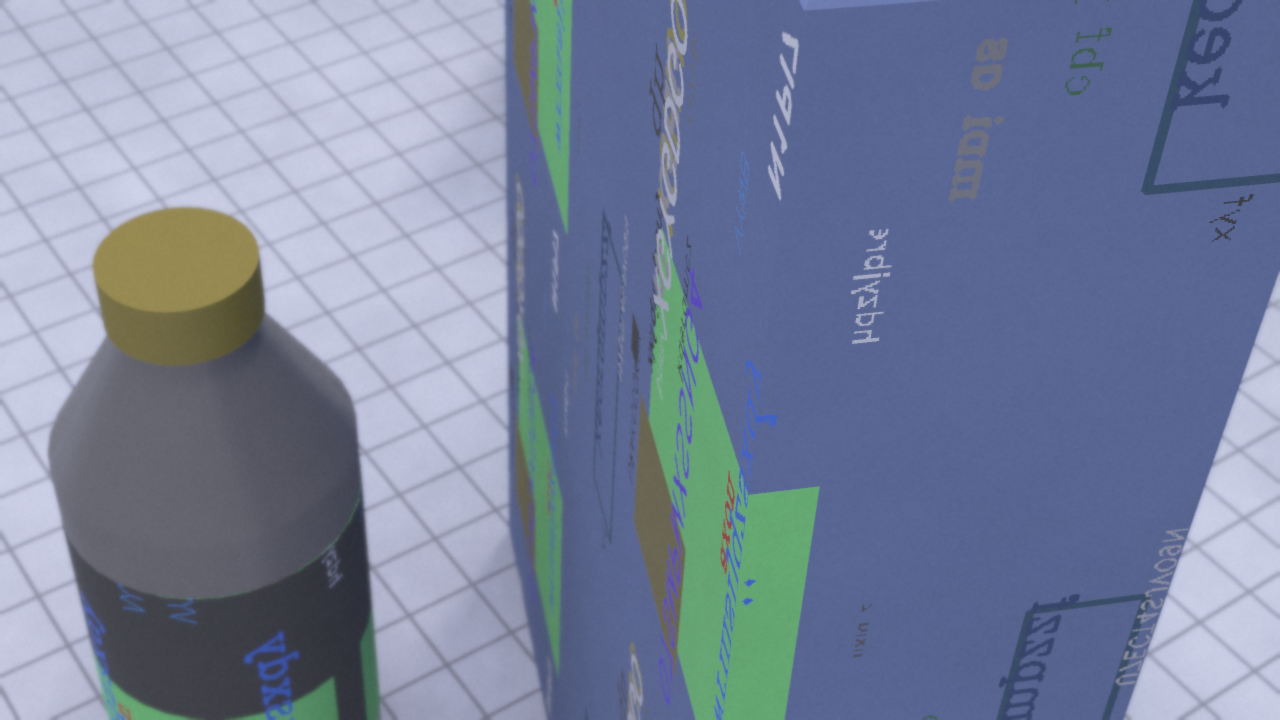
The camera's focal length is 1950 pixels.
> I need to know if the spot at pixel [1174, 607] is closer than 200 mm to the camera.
no
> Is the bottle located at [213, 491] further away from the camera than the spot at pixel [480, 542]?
no
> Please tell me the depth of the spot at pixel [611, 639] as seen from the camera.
343 mm
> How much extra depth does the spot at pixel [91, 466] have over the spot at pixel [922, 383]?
152 mm
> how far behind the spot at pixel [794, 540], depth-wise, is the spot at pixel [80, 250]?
356 mm
